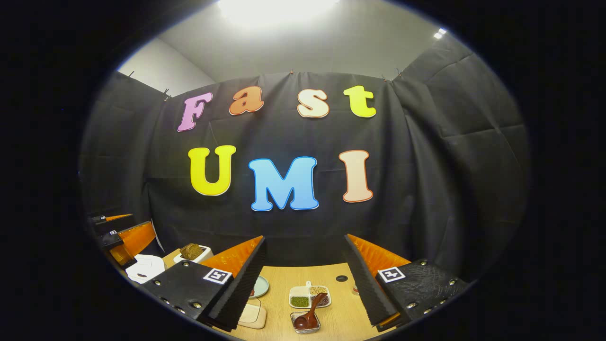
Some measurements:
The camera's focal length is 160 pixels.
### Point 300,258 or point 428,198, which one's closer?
Point 428,198 is closer to the camera.

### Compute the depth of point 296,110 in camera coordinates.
The depth is 32 in.

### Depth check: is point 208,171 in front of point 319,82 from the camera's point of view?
Yes.

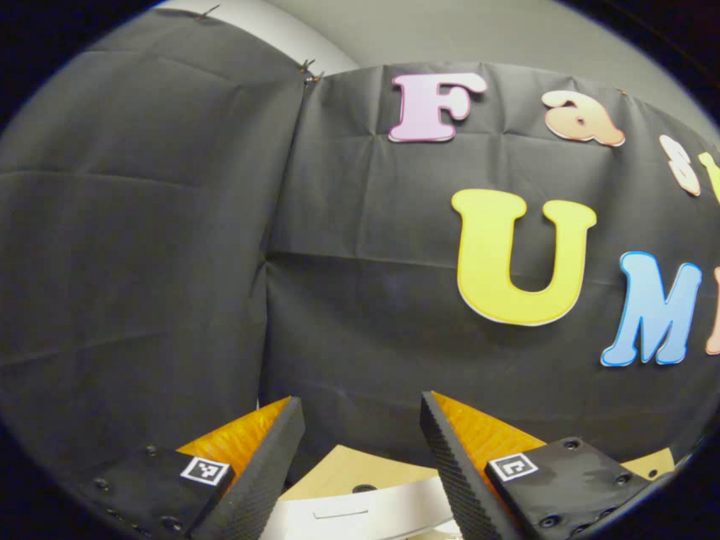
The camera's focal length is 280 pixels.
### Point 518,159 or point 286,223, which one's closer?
Point 518,159 is closer to the camera.

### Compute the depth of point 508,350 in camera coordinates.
The depth is 21 in.

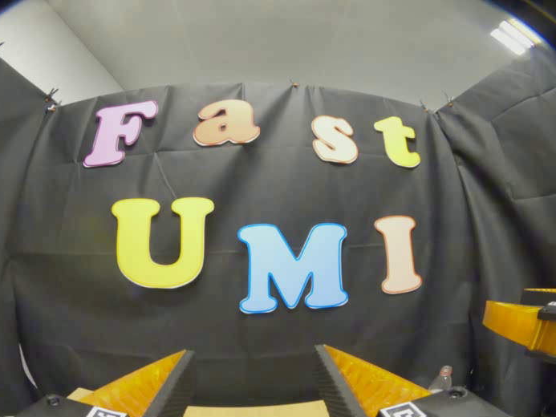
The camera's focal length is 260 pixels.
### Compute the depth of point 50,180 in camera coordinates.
The depth is 29 in.

